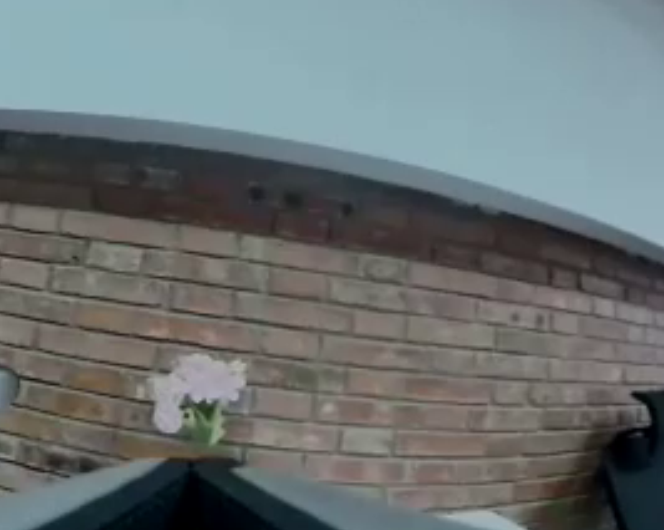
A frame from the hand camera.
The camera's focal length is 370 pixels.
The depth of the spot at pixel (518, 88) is 0.889m.
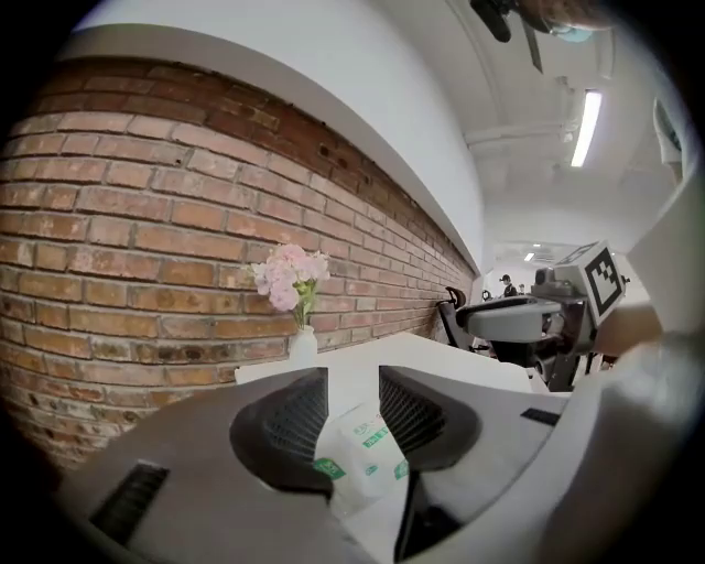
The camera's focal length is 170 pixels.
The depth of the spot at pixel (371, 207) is 0.608m.
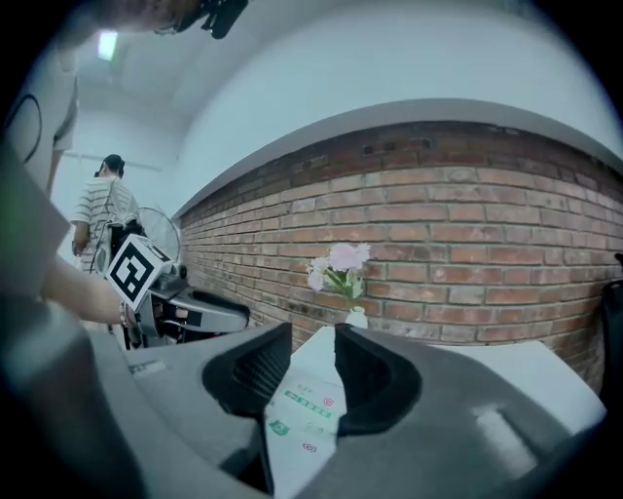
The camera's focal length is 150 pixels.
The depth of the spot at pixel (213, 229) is 0.992m.
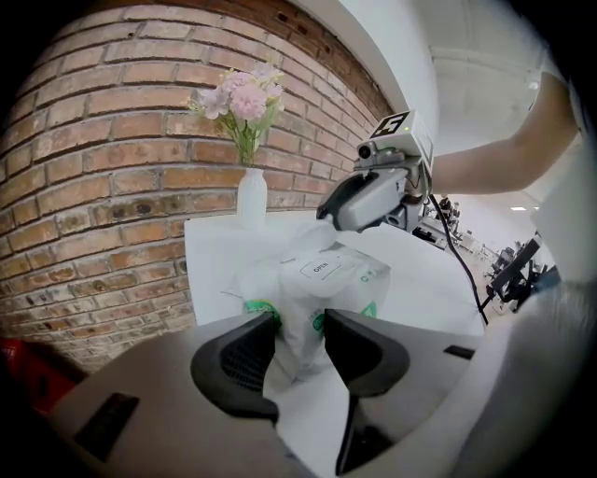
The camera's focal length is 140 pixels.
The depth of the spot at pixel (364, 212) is 0.119m.
